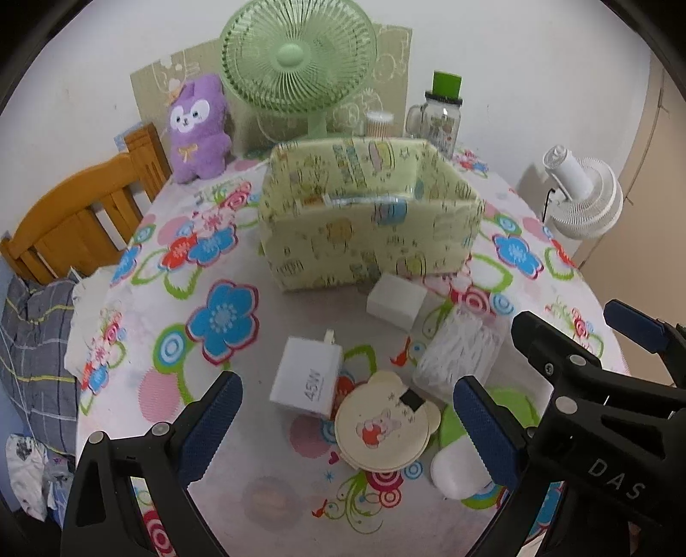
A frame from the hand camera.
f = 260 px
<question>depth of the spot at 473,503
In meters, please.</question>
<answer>0.145 m.</answer>
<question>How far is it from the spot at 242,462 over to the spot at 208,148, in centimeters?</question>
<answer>49.2 cm.</answer>
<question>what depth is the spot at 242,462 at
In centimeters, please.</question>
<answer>17.0 cm.</answer>
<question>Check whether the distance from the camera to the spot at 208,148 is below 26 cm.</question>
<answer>No.</answer>
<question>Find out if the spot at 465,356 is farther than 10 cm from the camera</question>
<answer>Yes.</answer>
